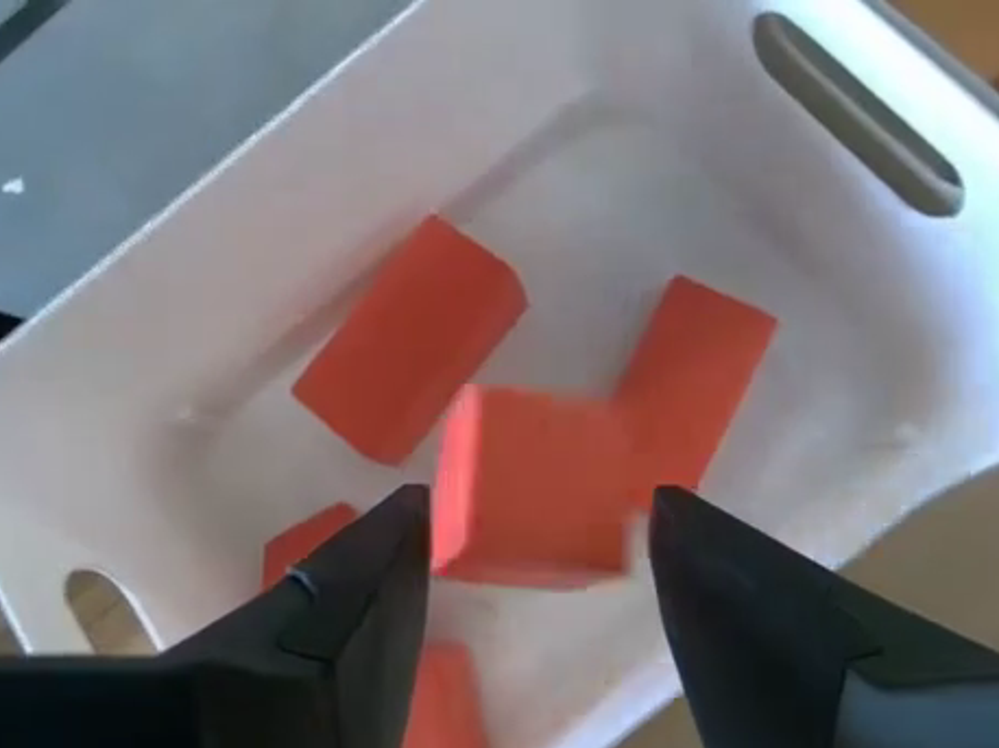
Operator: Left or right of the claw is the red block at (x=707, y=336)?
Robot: Right, that's it.
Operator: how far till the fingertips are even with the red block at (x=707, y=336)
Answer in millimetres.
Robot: 81 millimetres in the pointing direction.
